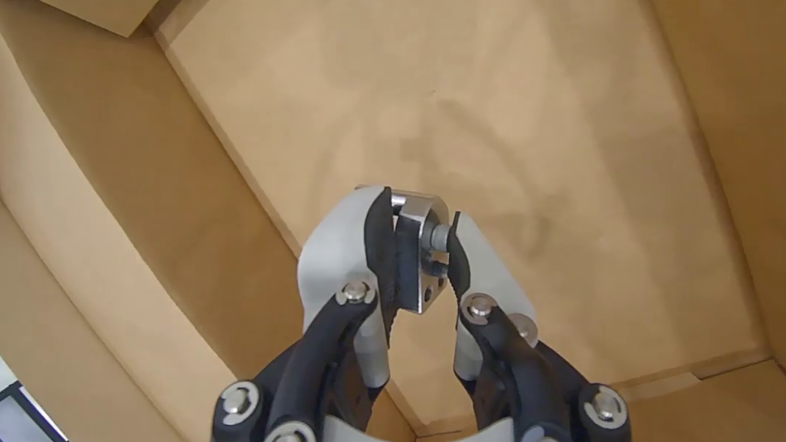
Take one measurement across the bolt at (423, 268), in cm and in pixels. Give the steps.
Real size: about 4.6 cm
Endpoints: (419, 195), (426, 310)
Size in the image = sqrt((426 - 419)^2 + (310 - 195)^2) = 115 px
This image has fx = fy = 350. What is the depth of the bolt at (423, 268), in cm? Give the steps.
Depth = focal length * real size / size in the image = 350 * 4.6 / 115 = 14.0 cm
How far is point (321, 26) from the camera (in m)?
0.152
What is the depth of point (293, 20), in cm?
15.4
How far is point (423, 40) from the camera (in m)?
0.143
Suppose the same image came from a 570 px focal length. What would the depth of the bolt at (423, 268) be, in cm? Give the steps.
Depth = focal length * real size / size in the image = 570 * 4.6 / 115 = 22.8 cm
